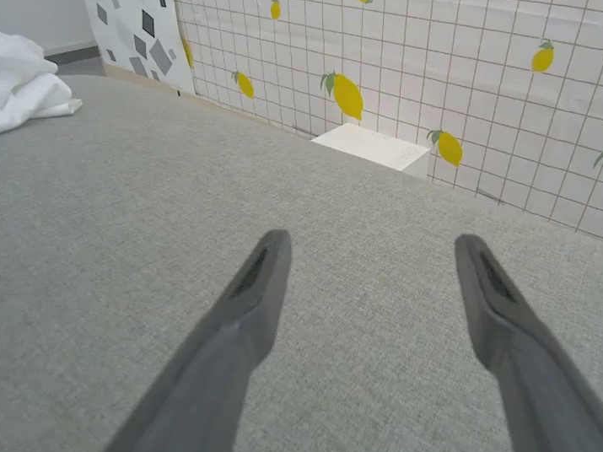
The point at (x=527, y=427) sits six centimetres from the camera.
Measured from the camera, the point at (x=445, y=105) is seventy-five centimetres away.
From the lens, the point at (x=220, y=357) is about eight centimetres away.
When the point at (x=193, y=172) and the point at (x=476, y=400) are compared by camera distance, the farther is the point at (x=193, y=172).
Out of the point at (x=542, y=167) and the point at (x=497, y=424), closest to the camera is the point at (x=497, y=424).
